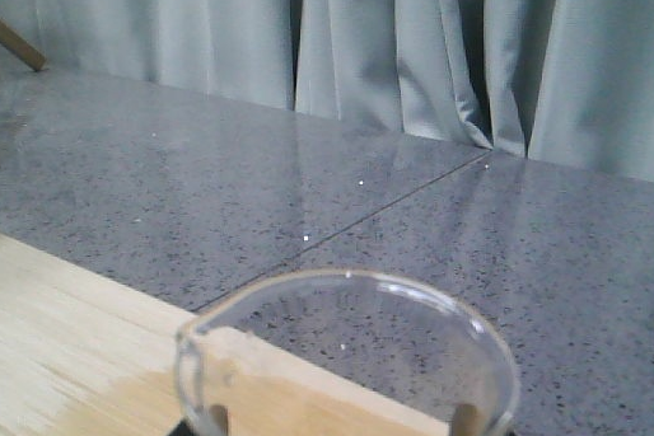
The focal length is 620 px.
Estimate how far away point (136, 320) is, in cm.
21.2
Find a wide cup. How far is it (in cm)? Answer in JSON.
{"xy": [349, 395], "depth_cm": 15.7}
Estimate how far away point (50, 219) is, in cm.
33.6
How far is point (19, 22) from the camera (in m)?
0.77
